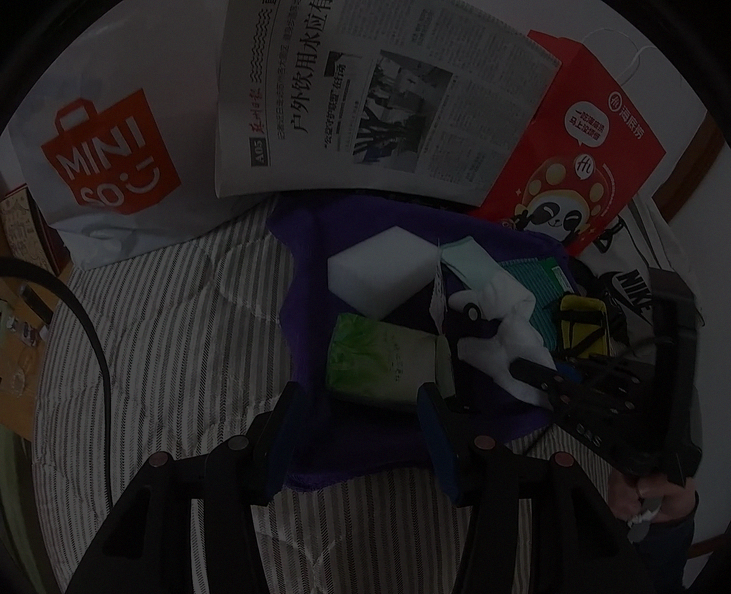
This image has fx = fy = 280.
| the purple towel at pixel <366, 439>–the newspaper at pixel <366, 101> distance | 9.2 inches |
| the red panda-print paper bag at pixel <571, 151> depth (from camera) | 7.8 inches |
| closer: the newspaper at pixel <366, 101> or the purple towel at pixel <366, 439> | the purple towel |
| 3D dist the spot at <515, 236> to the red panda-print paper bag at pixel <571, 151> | 5.1 inches |
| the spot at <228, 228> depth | 9.1 inches |
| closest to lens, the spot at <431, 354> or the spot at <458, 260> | the spot at <431, 354> |
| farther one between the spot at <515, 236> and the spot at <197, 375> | the spot at <515, 236> |
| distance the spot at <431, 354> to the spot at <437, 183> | 6.5 inches |
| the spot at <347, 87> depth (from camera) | 6.2 inches |
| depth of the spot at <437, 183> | 9.4 inches |
